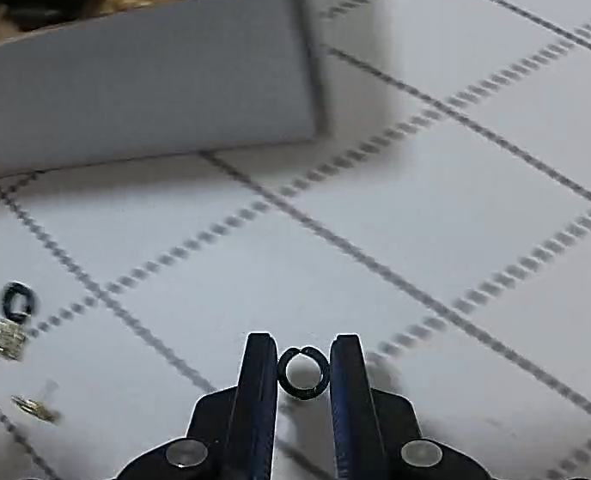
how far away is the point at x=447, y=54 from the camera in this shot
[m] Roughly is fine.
From where the picture was taken, the point at x=447, y=54 is about 0.17 m away.
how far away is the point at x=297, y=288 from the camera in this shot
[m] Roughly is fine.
From where the picture was taken, the point at x=297, y=288 is about 0.15 m away.
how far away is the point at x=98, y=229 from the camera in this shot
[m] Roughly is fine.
From where the picture was taken, the point at x=98, y=229 is about 0.17 m away.
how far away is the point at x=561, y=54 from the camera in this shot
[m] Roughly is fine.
From where the picture was taken, the point at x=561, y=54 is about 0.17 m away.
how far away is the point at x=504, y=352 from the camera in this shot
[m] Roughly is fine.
From where the picture was taken, the point at x=504, y=352 is about 0.14 m away.
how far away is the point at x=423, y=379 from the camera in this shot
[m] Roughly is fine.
From where the picture was taken, the point at x=423, y=379 is about 0.14 m away.
